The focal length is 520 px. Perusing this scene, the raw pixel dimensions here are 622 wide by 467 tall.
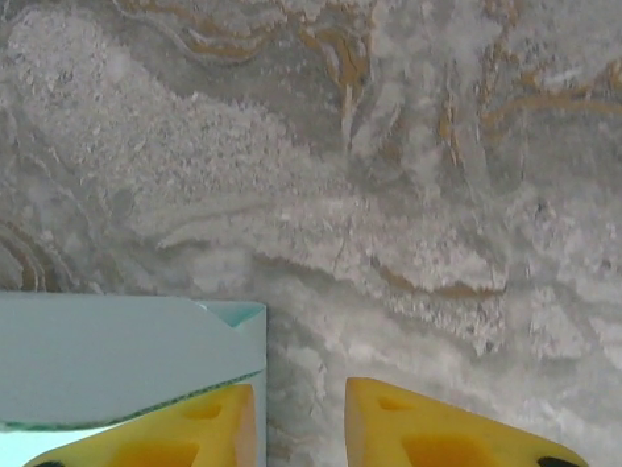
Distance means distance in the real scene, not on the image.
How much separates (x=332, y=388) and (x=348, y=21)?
12.0 cm

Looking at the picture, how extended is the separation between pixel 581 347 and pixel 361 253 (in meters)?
0.067

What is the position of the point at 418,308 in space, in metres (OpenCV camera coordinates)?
(0.033, 0.023, 0.160)

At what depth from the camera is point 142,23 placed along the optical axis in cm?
19.7

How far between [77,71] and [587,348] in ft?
0.687

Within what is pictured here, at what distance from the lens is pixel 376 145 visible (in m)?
0.165

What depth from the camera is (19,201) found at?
0.217 m

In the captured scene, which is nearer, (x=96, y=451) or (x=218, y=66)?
(x=96, y=451)

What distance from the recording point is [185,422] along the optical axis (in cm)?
7.6

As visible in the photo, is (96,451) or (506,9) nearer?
(96,451)

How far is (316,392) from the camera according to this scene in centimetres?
17.0

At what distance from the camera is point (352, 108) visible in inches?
6.61

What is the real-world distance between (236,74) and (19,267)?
126 mm

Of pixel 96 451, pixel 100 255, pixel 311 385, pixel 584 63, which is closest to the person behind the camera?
pixel 96 451

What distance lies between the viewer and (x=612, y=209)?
14.3 centimetres

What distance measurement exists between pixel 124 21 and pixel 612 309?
19.7cm

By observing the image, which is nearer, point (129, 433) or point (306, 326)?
point (129, 433)

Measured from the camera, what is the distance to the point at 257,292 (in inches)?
7.01

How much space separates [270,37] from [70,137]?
3.75 inches

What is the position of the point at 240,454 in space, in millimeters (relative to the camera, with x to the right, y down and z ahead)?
(-11, 34, 79)

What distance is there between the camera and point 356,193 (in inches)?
6.57

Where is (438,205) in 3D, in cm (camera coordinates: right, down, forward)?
(3.9, -0.9, 15.8)

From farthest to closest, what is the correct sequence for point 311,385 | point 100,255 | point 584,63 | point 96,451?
point 100,255 > point 311,385 > point 584,63 > point 96,451
